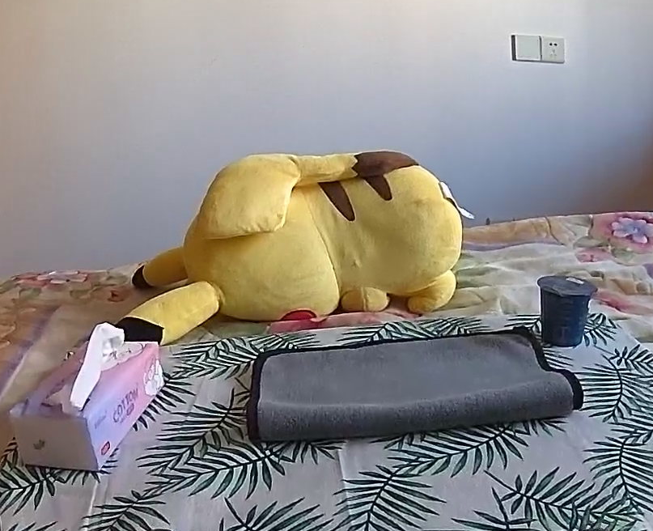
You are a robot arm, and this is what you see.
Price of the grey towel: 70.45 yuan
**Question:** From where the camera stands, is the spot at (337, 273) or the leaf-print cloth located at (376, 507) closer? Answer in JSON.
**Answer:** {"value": "leaf-print cloth located at (376, 507)"}

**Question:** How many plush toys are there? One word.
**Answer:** One

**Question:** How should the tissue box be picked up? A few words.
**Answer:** Gently by its sides, without crushing it.

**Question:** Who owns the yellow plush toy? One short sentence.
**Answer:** I can't tell who owns it from the photo.

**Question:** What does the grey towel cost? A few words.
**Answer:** 70.45 yuan

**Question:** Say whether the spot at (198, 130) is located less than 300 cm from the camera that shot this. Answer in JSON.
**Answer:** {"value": true}

